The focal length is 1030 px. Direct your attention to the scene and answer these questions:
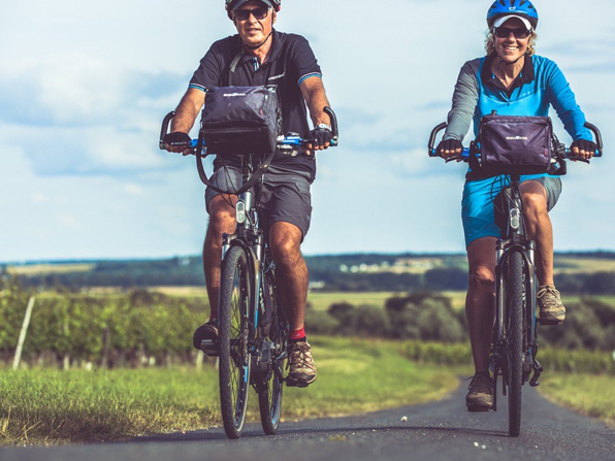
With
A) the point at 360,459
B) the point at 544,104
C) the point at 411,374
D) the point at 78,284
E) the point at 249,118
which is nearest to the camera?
the point at 360,459

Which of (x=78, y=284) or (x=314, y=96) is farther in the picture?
(x=78, y=284)

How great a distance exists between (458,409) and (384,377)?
2863 cm

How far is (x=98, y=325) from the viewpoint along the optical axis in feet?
139

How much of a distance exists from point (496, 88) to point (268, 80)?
158 cm

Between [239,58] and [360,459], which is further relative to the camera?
[239,58]

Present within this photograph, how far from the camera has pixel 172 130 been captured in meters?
6.47

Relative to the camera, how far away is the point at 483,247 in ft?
22.5

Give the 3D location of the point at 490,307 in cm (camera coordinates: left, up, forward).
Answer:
(-122, -51, 689)

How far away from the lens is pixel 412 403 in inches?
1291

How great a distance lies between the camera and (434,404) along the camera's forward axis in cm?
3249

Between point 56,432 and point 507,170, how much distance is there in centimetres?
316

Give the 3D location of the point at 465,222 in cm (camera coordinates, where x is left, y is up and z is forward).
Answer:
(-108, 6, 703)

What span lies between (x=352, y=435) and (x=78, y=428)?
5.95 feet

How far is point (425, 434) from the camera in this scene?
222 inches

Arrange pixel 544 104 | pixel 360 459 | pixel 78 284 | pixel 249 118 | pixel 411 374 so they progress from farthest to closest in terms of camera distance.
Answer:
1. pixel 411 374
2. pixel 78 284
3. pixel 544 104
4. pixel 249 118
5. pixel 360 459

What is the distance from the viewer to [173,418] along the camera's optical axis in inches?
299

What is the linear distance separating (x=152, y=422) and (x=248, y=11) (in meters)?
2.88

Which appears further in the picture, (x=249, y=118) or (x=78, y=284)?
(x=78, y=284)

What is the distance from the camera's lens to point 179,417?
771 cm

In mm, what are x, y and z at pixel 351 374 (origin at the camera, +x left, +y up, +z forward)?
(-2226, -7335, 52604)

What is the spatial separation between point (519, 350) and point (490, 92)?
1.92 meters

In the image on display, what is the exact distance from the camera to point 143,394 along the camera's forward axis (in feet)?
30.3
